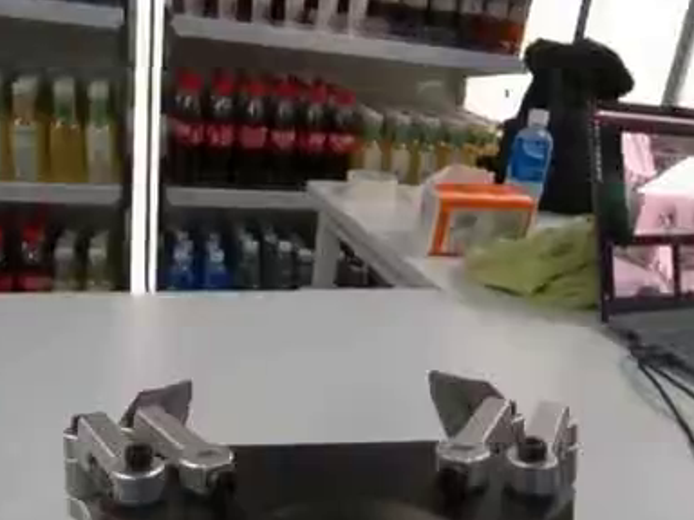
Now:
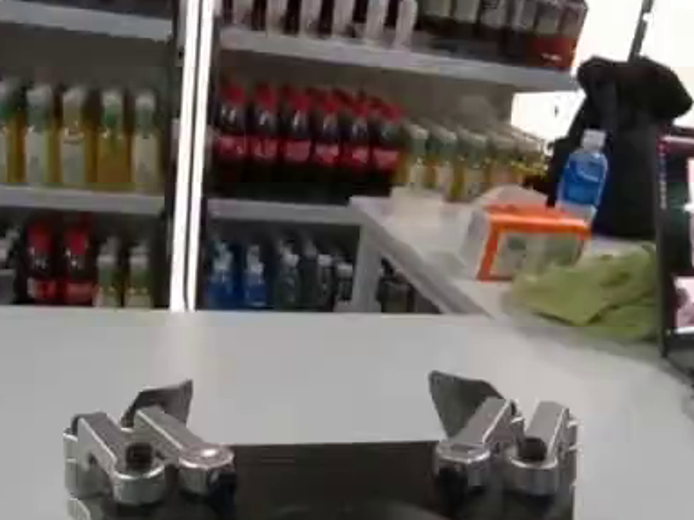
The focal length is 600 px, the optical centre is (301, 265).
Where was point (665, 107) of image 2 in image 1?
[608, 86]
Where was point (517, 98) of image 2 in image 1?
[470, 82]
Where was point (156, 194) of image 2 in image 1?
[112, 183]
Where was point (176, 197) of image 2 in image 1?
[133, 186]
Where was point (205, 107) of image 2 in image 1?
[159, 95]
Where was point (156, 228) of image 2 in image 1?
[114, 218]
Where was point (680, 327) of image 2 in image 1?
[618, 292]
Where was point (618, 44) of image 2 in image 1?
[563, 27]
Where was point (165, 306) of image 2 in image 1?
[125, 295]
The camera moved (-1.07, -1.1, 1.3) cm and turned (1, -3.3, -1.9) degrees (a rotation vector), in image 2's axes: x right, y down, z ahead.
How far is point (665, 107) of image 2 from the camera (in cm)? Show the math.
In image 1: (608, 86)
Lens distortion: small
Corrected for the turn = (608, 86) rotated by (-1, 3.3, 1.9) degrees = (657, 103)
Disparity in x = 657 − 665 = -8 px, too small to triangulate
Depth ≈ 126.5 cm
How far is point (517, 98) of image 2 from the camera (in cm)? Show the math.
In image 1: (470, 82)
Lens distortion: small
Corrected for the turn = (470, 82) rotated by (-1, 3.3, 1.9) degrees = (513, 96)
Disparity in x = 513 − 517 = -4 px, too small to triangulate
Depth ≈ 175.4 cm
